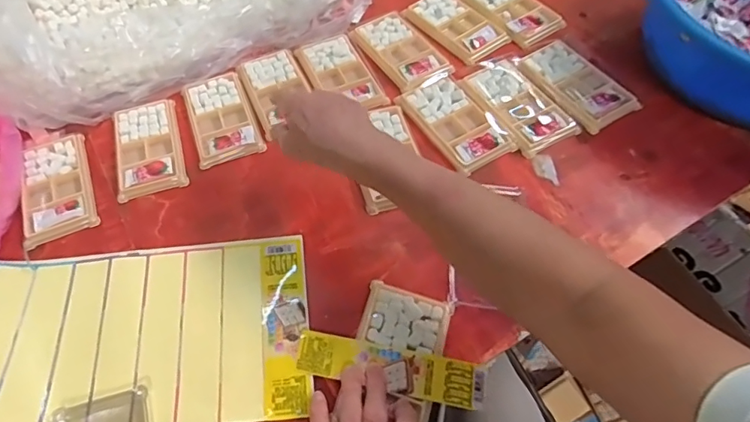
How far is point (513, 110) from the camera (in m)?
0.592
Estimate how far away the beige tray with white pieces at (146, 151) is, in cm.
60.3
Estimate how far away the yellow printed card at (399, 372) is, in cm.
44.3
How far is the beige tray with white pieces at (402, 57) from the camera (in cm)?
66.3
